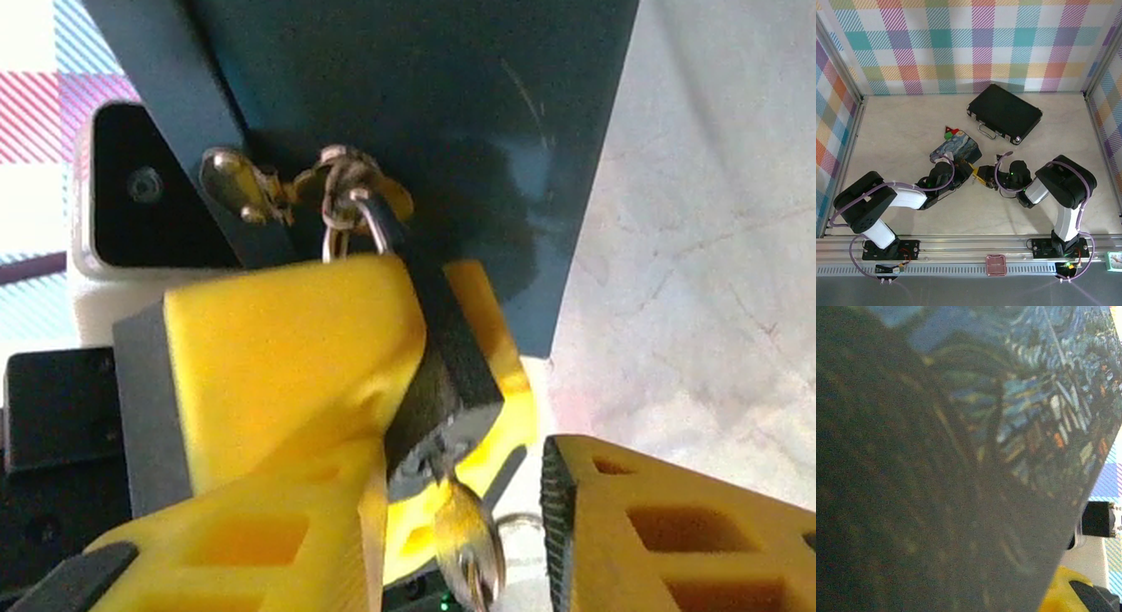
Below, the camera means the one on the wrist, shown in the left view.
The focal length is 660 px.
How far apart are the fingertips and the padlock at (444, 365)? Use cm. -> ~1.7 cm
